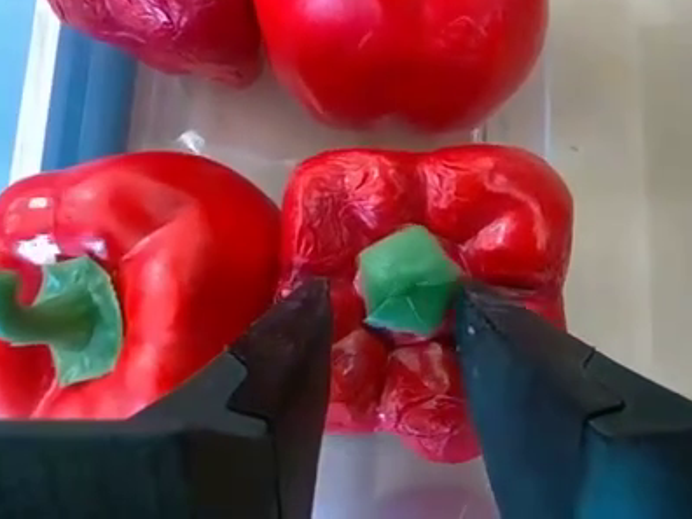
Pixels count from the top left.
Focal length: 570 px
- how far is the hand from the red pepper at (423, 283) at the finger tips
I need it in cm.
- 1 centimeter, roughly.
